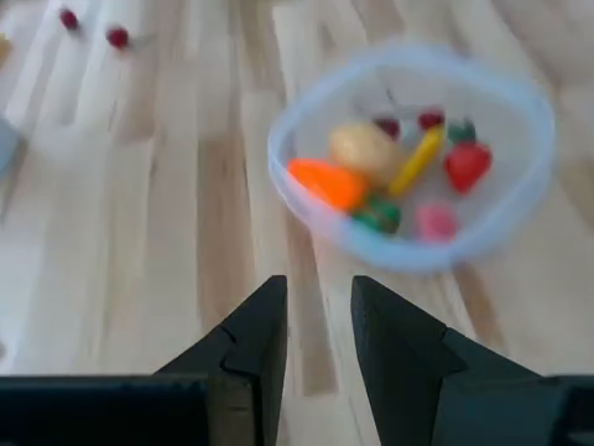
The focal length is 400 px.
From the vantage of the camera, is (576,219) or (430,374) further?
(576,219)

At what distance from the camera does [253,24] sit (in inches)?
18.19

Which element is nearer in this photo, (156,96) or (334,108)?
(334,108)

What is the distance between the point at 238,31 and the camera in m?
0.458

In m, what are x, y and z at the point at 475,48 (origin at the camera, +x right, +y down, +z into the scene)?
(0.171, -0.166, 0.384)

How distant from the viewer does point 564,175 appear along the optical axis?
0.296 metres

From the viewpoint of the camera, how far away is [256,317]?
0.259 ft

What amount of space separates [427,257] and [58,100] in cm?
41.9

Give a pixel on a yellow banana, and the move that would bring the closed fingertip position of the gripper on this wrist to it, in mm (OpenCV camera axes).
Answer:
[417,156], offset (82, -70, 192)

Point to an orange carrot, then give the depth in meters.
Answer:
(327, 183), 0.282 meters

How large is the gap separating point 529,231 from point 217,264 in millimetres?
222

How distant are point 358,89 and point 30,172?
0.324 m

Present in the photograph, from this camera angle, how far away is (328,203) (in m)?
0.282

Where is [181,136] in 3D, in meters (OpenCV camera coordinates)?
(-0.109, -0.081, 0.376)

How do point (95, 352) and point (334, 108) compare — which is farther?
point (334, 108)

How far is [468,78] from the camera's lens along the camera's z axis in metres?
0.363

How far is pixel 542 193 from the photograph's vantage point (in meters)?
0.291

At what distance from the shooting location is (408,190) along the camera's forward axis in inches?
12.11

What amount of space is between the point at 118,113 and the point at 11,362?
250mm
